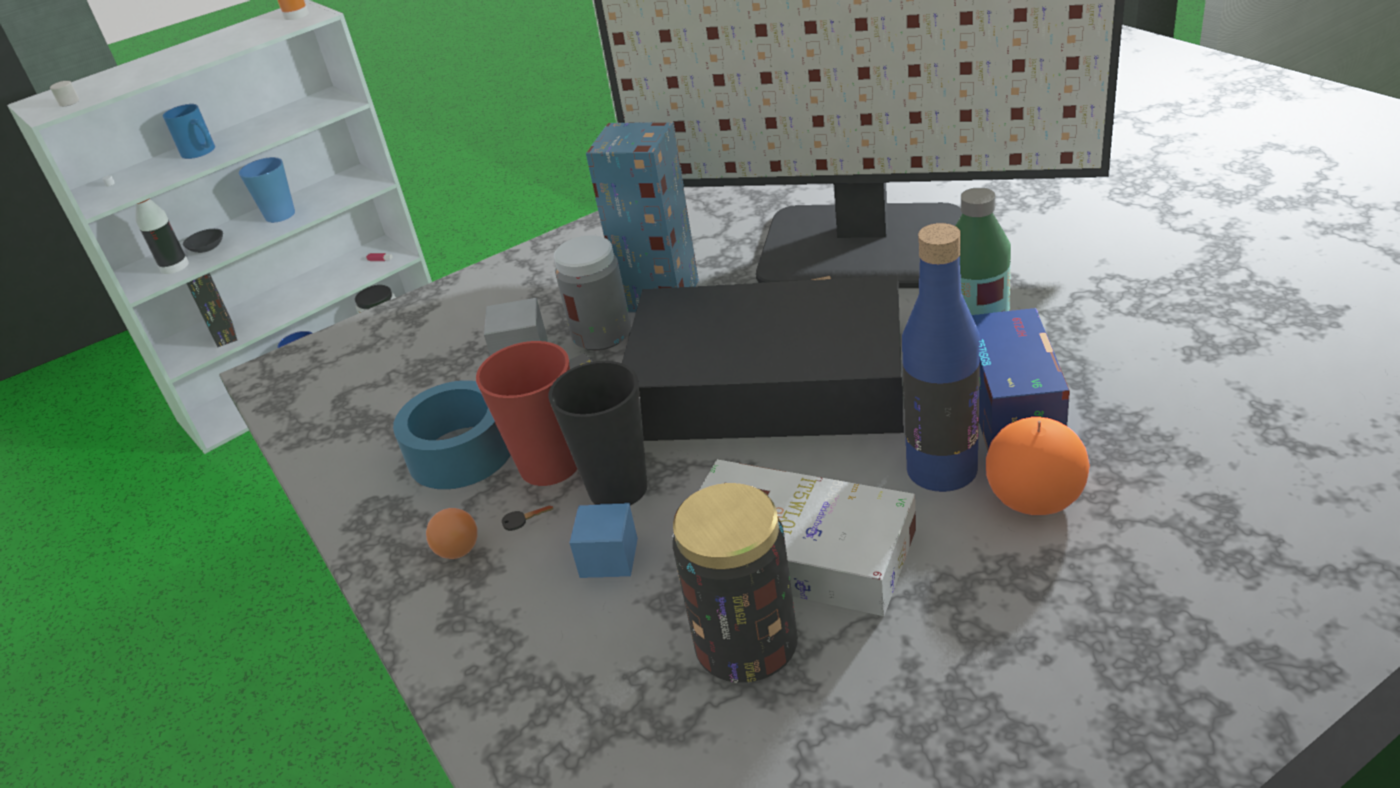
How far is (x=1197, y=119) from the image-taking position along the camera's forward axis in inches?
55.43

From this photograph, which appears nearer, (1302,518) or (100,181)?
(1302,518)

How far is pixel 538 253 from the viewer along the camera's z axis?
4.496ft

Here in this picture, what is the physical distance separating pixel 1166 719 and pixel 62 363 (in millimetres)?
2649

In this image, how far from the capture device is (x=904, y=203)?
132.4 centimetres

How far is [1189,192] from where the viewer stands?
50.20 inches

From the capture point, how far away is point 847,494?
2.976 feet

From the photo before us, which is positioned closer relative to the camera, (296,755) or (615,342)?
(615,342)

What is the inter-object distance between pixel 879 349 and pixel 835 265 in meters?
0.245

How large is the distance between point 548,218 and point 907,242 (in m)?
1.788

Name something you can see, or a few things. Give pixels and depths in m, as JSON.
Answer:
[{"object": "cup", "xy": [604, 433], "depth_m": 0.929}]

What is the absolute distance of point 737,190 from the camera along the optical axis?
4.683 ft

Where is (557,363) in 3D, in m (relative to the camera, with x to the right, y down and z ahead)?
(-0.127, -0.027, 1.014)

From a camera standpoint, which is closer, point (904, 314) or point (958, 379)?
point (958, 379)

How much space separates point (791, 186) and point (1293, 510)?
725 mm

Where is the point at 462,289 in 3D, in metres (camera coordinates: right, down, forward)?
(-0.277, -0.122, 1.328)

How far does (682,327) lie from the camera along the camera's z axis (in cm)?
108.6

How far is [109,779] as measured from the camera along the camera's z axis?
1.692 m
